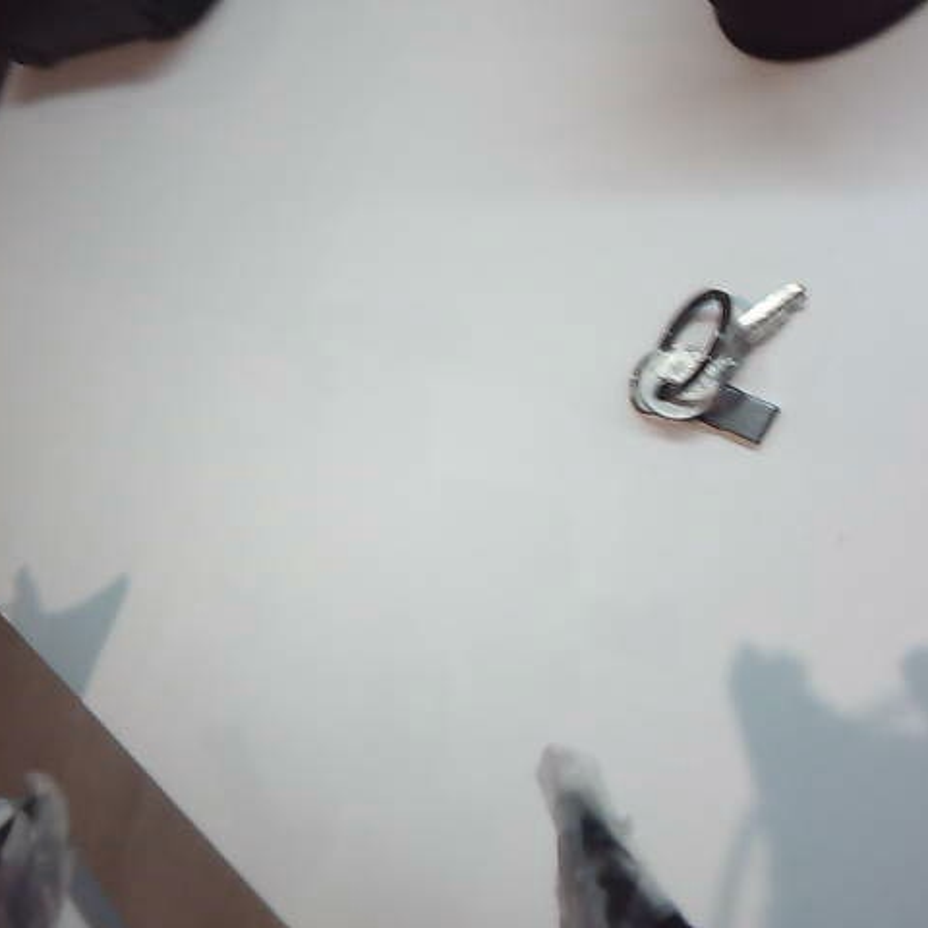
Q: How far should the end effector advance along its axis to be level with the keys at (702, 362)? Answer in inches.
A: Roughly 7.2 inches.
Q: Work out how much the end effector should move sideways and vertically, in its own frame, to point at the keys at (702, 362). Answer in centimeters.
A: The gripper should go 10.0 centimeters to the right and 3.3 centimeters down.
